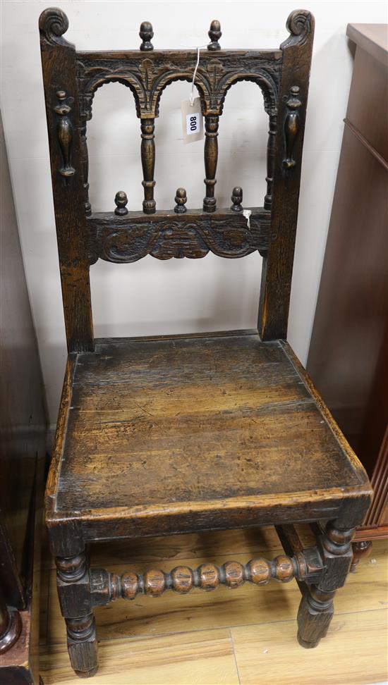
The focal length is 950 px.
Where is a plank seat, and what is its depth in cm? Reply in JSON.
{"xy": [195, 428], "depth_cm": 143.7}
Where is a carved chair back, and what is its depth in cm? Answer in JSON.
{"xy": [174, 223], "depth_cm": 151.1}
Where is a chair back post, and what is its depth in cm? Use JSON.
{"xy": [67, 175], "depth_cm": 144.3}
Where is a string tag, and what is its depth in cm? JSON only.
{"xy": [192, 113], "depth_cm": 145.5}
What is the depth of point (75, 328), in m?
1.574
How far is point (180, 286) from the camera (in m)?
1.796
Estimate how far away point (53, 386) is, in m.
1.908
